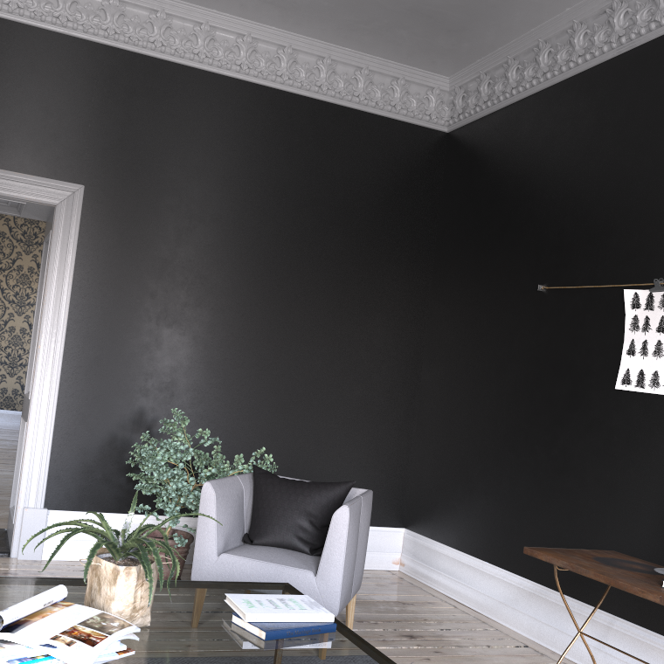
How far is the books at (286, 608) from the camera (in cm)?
257.1
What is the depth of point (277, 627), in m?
2.49
